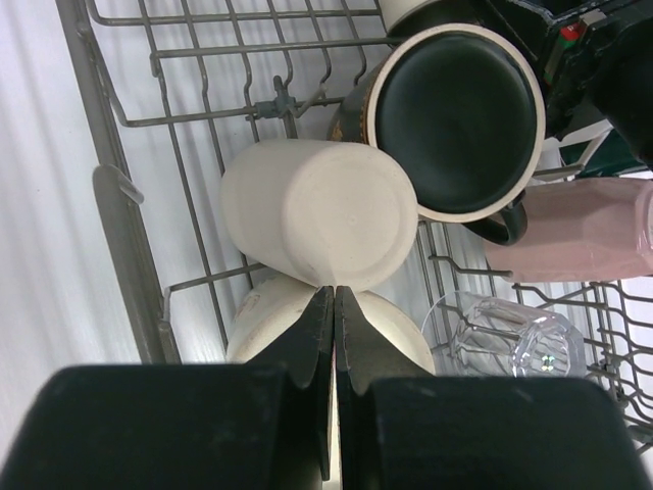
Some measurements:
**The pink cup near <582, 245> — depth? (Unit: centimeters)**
That's 27.6 cm.

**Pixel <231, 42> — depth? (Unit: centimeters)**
That's 29.1 cm.

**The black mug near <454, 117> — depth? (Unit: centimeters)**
That's 20.9 cm.

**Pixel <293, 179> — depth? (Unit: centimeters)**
That's 15.2 cm.

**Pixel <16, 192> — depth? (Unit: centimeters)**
That's 25.1 cm.

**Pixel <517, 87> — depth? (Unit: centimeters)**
That's 21.5 cm.

